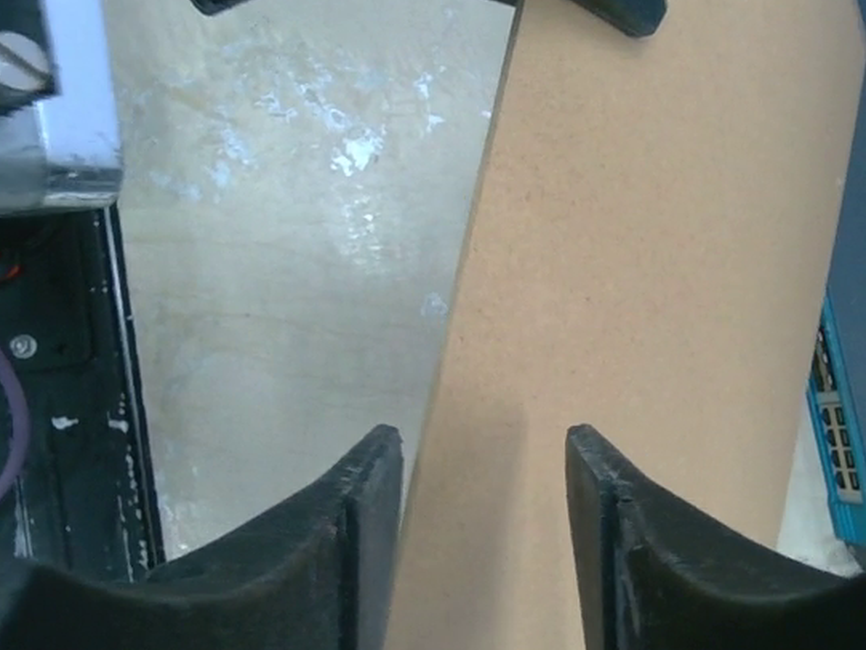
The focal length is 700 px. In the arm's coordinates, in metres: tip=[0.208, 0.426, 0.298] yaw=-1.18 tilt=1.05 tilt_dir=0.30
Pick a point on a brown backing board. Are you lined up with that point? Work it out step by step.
Brown backing board: at (636, 304)
Going straight down, the gripper lands at: (484, 436)
Error right in the picture ~ 0.046 m
Error up in the picture ~ 0.037 m
Picture right, in the arm's axes = (cos(yaw), sin(yaw)) = (cos(-1.18), sin(-1.18)) = (0.381, -0.925)
Picture up, in the arm's axes = (-sin(yaw), cos(yaw)) = (0.925, 0.381)
Move = error right * picture right + error up * picture up = 0.046 * (0.381, -0.925) + 0.037 * (0.925, 0.381) = (0.052, -0.028) m
Goal = tip + move = (0.208, 0.426) + (0.052, -0.028) = (0.260, 0.398) m
Distance to move = sqrt(0.052**2 + (-0.028)**2) = 0.059 m
Lined up (within 0.02 m)? 0.059 >= 0.02, so no
